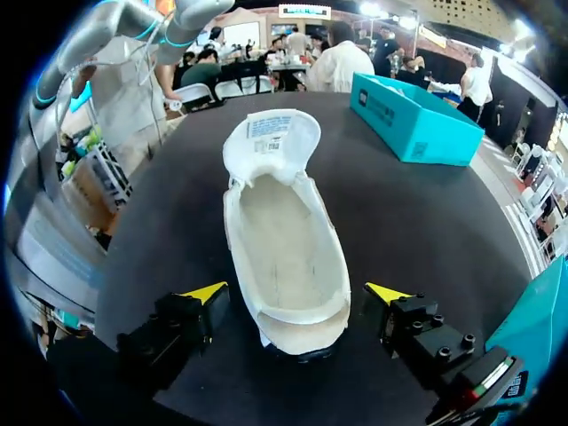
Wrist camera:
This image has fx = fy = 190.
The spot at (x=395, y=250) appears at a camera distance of 23.4 centimeters.
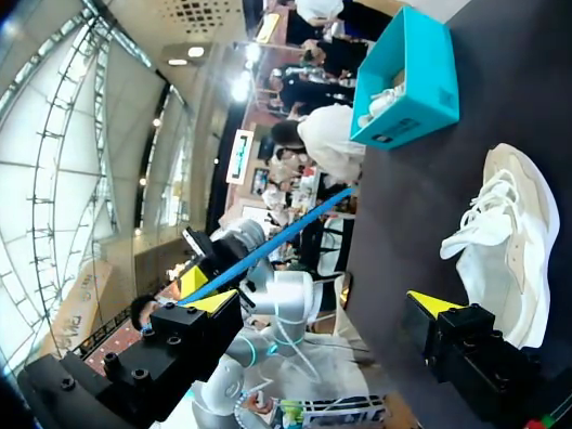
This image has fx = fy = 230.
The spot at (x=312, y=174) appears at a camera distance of 272.4 centimeters.
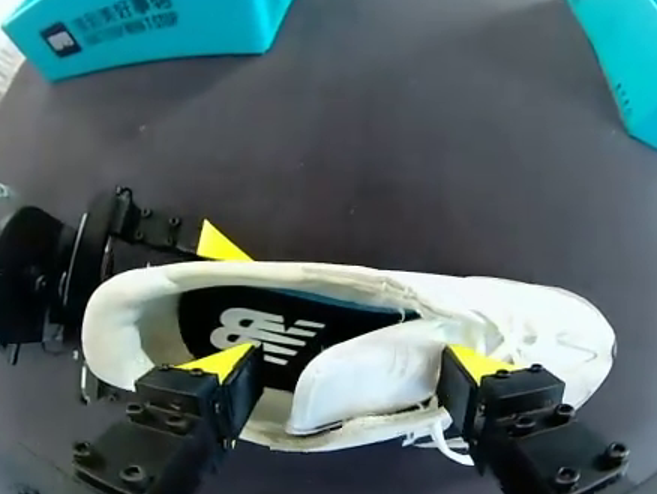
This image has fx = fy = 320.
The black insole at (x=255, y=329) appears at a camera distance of 16.2 centimeters.
